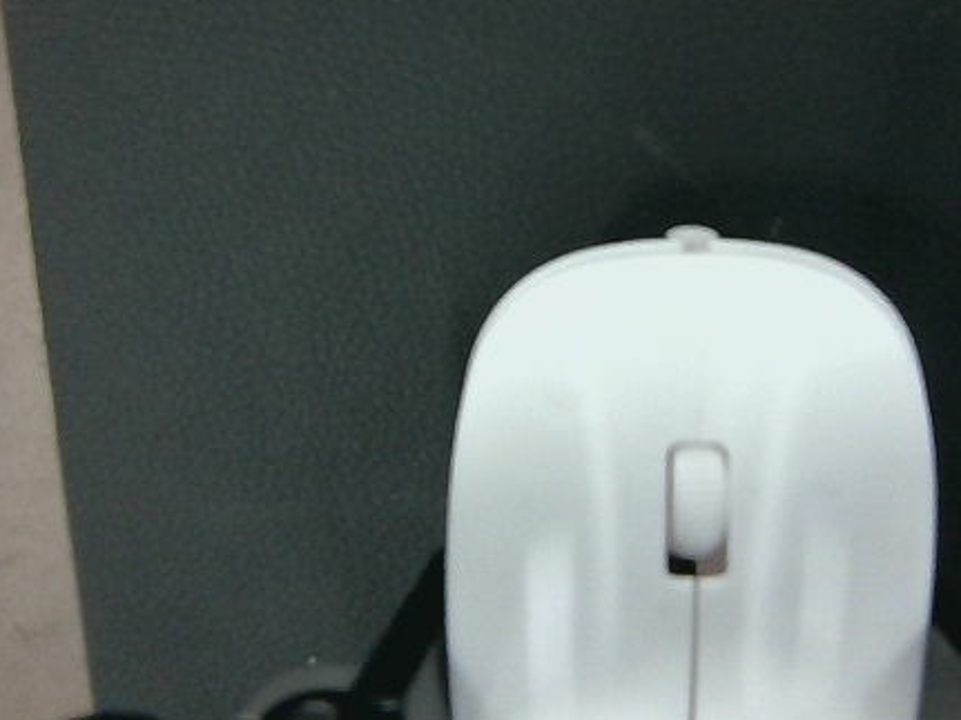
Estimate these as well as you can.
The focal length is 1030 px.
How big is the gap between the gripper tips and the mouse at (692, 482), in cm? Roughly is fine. about 5 cm
